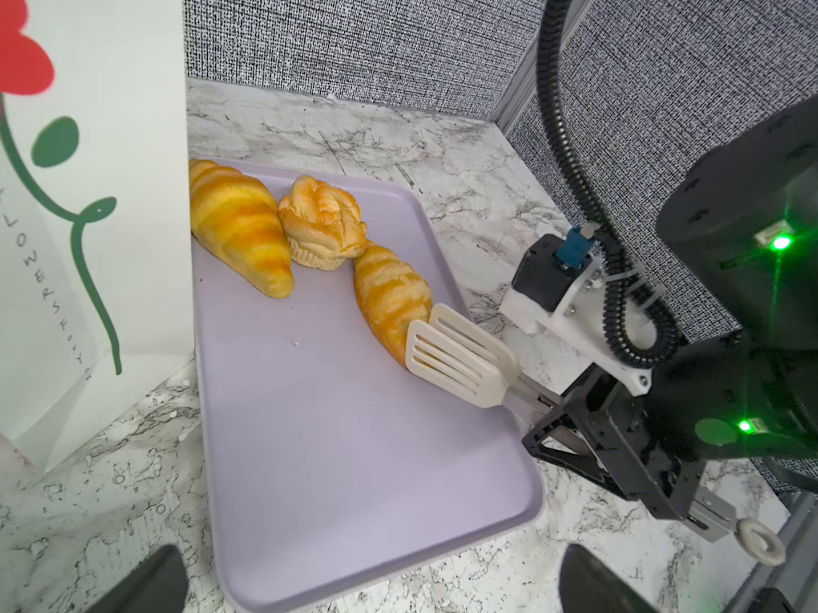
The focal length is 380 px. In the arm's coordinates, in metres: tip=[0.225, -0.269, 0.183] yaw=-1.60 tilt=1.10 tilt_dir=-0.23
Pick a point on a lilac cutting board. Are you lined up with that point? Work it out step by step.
Lilac cutting board: pixel (362, 473)
Going straight down, the gripper lands at: (258, 603)
Gap right in the picture ≈ 0.066 m
Gap up in the picture ≈ 0.080 m
Picture right, in the arm's axes = (cos(yaw), sin(yaw)) = (cos(-1.60), sin(-1.60)) = (-0.029, -1.000)
Picture up, in the arm's axes = (-sin(yaw), cos(yaw)) = (1.000, -0.029)
Move = gap right × picture right + gap up × picture up = 0.066 × (-0.029, -1.000) + 0.080 × (1.000, -0.029) = (0.078, -0.068) m
Goal = tip + move = (0.225, -0.269) + (0.078, -0.068) = (0.303, -0.337) m
Length of the move = √(0.078² + (-0.068)²) = 0.103 m
Lined up (within 0.02 m)? 0.103 ≥ 0.02, so no
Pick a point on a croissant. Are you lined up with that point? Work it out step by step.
Croissant: pixel (236, 228)
Going straight down, the gripper lands at: (258, 603)
Gap right in the picture ≈ -0.060 m
Gap up in the picture ≈ 0.242 m
Picture right, in the arm's axes = (cos(yaw), sin(yaw)) = (cos(-1.60), sin(-1.60)) = (-0.029, -1.000)
Picture up, in the arm's axes = (-sin(yaw), cos(yaw)) = (1.000, -0.029)
Move = gap right × picture right + gap up × picture up = -0.060 × (-0.029, -1.000) + 0.242 × (1.000, -0.029) = (0.244, 0.053) m
Goal = tip + move = (0.225, -0.269) + (0.244, 0.053) = (0.469, -0.216) m
Length of the move = √(0.244² + 0.053²) = 0.250 m
Lined up (within 0.02 m)? 0.250 ≥ 0.02, so no
